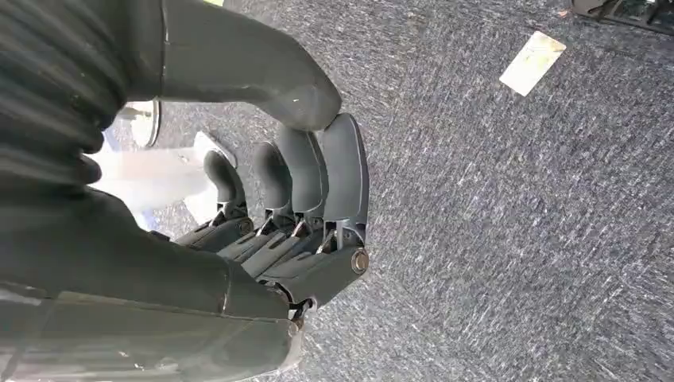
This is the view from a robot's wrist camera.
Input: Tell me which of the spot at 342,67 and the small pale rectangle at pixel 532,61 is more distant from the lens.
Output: The farther one is the spot at 342,67.
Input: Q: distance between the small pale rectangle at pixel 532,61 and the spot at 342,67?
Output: Approximately 40.7 centimetres.
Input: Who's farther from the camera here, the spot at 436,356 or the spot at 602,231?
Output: The farther one is the spot at 436,356.
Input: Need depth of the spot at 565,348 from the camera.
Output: Approximately 52.9 centimetres.
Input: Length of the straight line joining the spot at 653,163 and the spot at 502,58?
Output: About 26.5 centimetres, straight-line.
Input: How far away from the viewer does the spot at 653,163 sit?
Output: Maybe 45.7 centimetres.
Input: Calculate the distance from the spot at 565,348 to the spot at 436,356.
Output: Somewhere around 22.6 centimetres.
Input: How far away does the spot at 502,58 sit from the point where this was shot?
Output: I'd say 57.6 centimetres.
